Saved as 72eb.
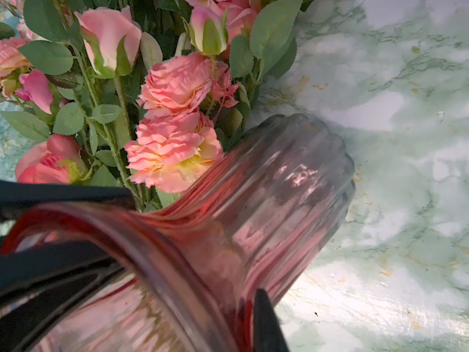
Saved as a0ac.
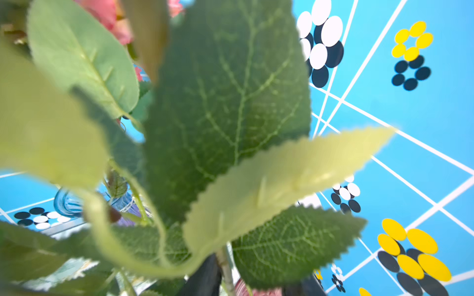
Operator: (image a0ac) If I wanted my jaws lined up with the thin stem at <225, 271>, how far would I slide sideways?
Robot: 10 mm left
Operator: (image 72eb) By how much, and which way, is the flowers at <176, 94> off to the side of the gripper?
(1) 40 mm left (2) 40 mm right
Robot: 1
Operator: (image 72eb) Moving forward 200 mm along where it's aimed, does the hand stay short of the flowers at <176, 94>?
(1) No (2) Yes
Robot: 1
